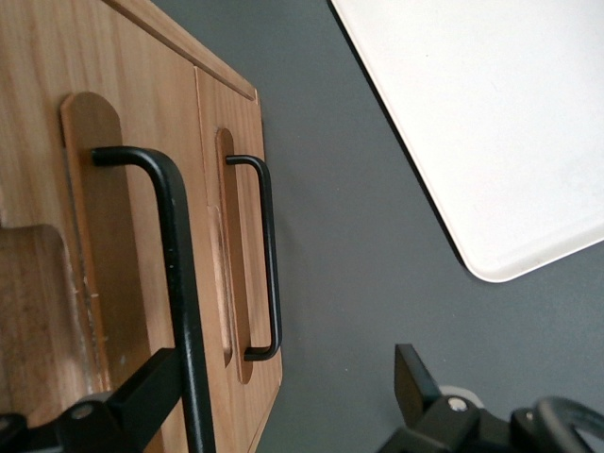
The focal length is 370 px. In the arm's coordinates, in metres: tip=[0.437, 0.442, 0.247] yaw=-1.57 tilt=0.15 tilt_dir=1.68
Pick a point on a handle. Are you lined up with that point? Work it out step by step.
Handle: at (255, 354)
Where the gripper would land: (333, 239)
Gap right in the image ≈ -0.055 m
Gap up in the image ≈ -0.073 m
Image right, in the arm's axes = (cos(yaw), sin(yaw)) = (cos(-1.57), sin(-1.57)) = (0.001, -1.000)
Image up, in the arm's axes = (-sin(yaw), cos(yaw)) = (1.000, 0.001)
Move = gap right × image right + gap up × image up = -0.055 × (0.001, -1.000) + (-0.073) × (1.000, 0.001) = (-0.073, 0.055) m
Goal = tip + move = (0.437, 0.442) + (-0.073, 0.055) = (0.364, 0.497) m
Distance to move = √((-0.073)² + 0.055²) = 0.091 m
Lined up (within 0.02 m)? 0.091 ≥ 0.02, so no
